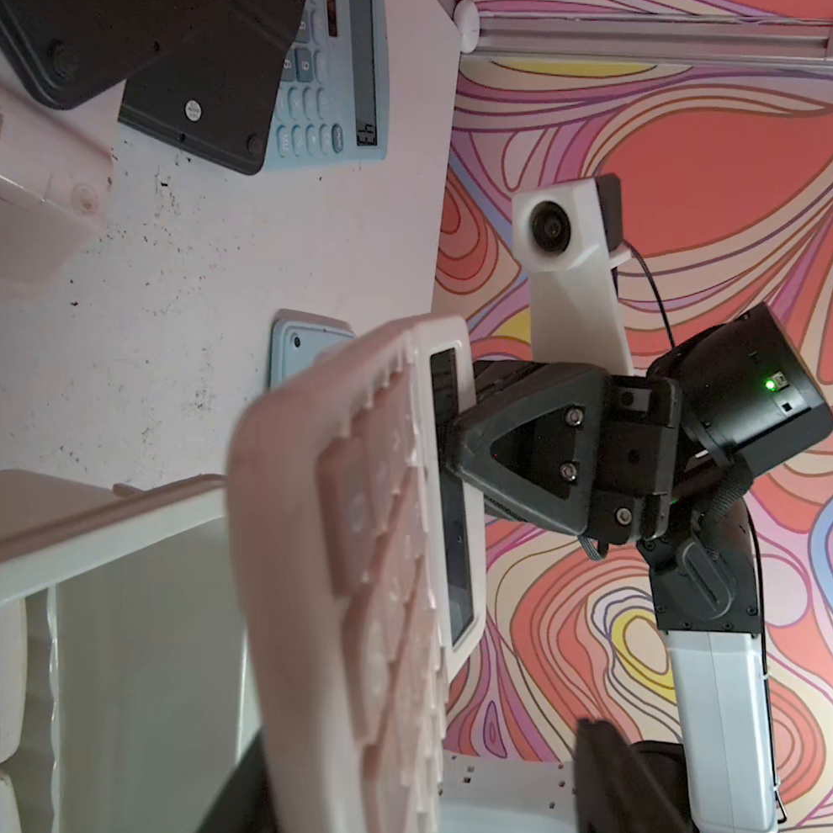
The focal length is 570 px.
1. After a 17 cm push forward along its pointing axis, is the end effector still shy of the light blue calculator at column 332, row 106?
Yes
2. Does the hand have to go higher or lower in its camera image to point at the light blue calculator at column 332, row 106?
Up
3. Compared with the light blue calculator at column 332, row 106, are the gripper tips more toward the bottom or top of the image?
Bottom
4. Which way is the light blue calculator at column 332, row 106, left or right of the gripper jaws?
Left
